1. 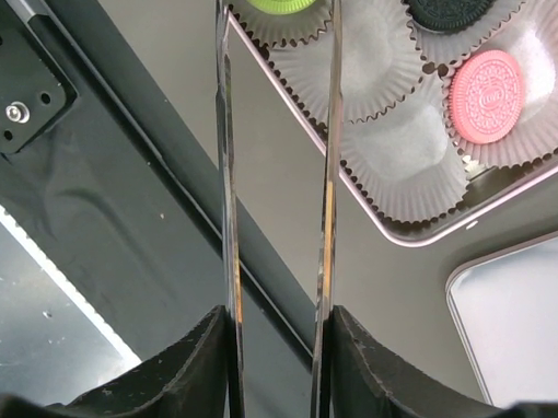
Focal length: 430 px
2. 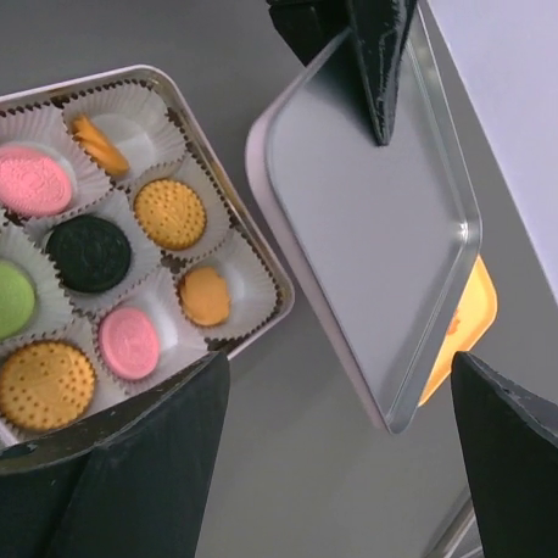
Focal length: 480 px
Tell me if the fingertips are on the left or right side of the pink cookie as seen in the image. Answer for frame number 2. Right
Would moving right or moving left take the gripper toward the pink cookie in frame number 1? Right
